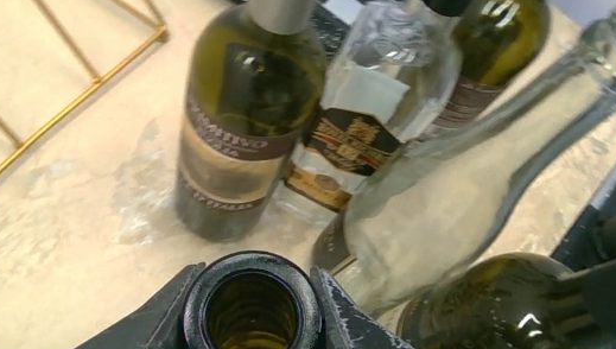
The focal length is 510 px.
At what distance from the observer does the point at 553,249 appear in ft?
1.654

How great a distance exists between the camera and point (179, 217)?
15.94 inches

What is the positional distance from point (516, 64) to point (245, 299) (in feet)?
0.935

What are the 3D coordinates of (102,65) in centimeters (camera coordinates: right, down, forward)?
(-18.7, -9.9, 45.8)

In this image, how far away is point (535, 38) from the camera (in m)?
0.328

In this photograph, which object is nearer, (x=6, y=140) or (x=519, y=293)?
(x=519, y=293)

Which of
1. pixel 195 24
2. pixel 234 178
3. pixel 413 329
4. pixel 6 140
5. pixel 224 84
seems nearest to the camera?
pixel 224 84

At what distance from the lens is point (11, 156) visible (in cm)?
39.0

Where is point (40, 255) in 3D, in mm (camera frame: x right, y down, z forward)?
(-200, 61, 369)

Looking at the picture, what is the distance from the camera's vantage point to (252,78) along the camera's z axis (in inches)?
9.72

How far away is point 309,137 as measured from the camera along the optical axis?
347 mm

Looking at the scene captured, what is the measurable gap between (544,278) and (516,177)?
1.88 inches

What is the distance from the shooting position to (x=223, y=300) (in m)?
0.110

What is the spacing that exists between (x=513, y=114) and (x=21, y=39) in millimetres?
422

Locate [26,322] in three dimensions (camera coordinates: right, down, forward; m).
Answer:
(-0.199, 0.104, 0.345)

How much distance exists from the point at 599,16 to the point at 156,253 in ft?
2.047

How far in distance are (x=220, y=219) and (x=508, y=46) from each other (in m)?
0.223

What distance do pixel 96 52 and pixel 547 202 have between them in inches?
18.35

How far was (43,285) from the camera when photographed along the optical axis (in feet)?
1.181

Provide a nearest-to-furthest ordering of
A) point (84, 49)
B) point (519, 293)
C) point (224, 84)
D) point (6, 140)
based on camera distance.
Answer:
point (519, 293)
point (224, 84)
point (6, 140)
point (84, 49)

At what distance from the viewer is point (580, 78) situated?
187 millimetres

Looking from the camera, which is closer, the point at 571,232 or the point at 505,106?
the point at 505,106

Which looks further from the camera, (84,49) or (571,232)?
(571,232)
